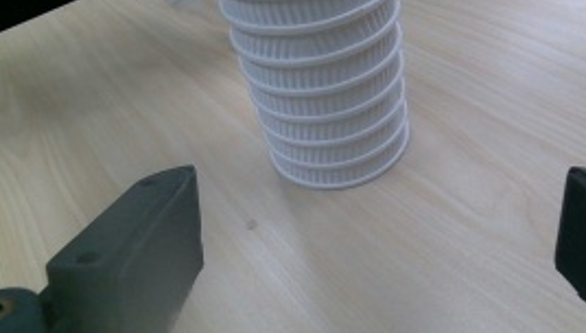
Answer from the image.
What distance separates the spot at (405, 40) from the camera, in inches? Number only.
12.9

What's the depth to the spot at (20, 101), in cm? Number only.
38.4

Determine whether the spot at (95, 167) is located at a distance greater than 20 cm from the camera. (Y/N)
Y

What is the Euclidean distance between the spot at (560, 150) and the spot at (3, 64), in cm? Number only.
45.1

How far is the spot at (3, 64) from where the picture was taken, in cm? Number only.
44.1

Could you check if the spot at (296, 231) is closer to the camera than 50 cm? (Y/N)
Y

